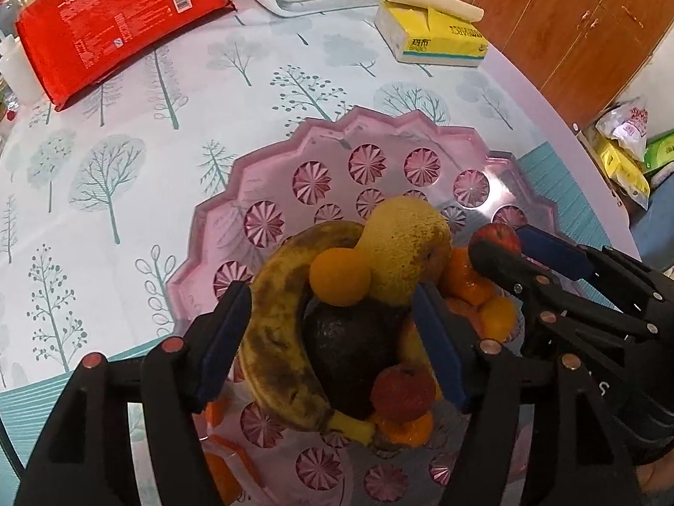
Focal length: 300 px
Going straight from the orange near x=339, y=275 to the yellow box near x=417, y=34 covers 30.7 cm.
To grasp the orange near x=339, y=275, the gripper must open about 3.3 cm.
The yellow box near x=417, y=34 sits 30.3 cm from the camera.
